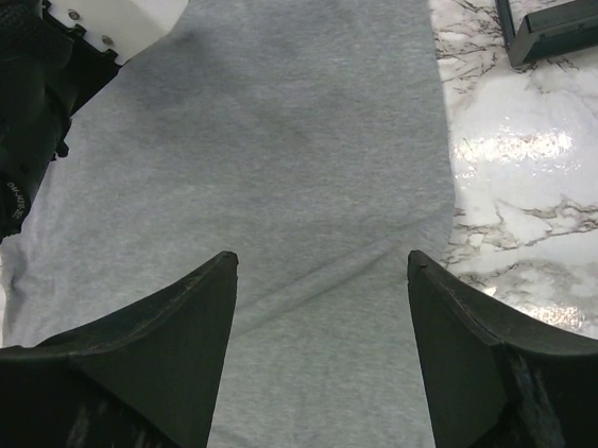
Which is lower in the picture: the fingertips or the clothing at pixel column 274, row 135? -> the fingertips
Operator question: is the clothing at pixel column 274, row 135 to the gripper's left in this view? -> yep
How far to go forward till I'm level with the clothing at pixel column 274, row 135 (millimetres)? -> 174
